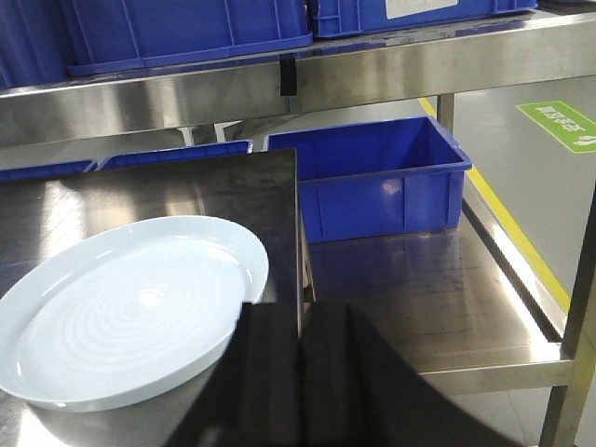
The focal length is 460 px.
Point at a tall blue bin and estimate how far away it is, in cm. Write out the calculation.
Position in the image: (118, 34)
Opposite edges: (72, 37), (311, 37)
Apparent size = 311 − 72 = 239 px
Real size ≈ 34.1 cm
Distance from the camera = focal length × real size ÷ apparent size = 460 × 34.1 ÷ 239 = 65.6 cm
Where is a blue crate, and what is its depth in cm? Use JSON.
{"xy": [382, 177], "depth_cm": 105.3}
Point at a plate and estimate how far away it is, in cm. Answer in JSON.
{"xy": [131, 311], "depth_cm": 32.4}
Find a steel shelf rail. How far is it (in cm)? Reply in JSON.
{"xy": [443, 60], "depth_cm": 49.3}
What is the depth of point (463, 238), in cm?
108.4
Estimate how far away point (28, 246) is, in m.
0.43
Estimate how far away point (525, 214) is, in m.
1.79
